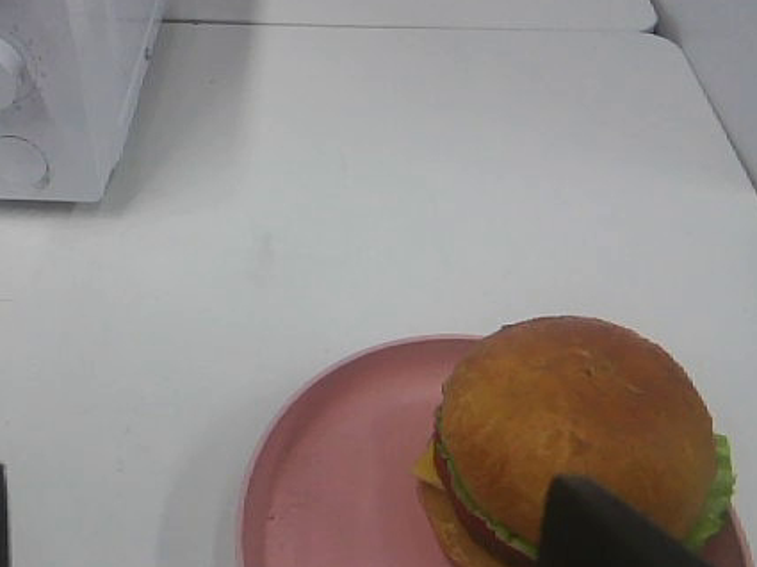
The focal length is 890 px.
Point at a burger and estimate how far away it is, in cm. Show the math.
Pixel: (554, 394)
Opposite edges: (423, 504), (702, 401)
Apparent size = √((702 - 423)² + (504 - 401)²) = 297 px
Physical size ≈ 11.4 cm
Depth = focal length × physical size / apparent size = 890 × 11.4 / 297 = 34.2 cm
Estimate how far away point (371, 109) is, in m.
0.609
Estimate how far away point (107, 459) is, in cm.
41.3
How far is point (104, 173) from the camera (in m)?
0.522
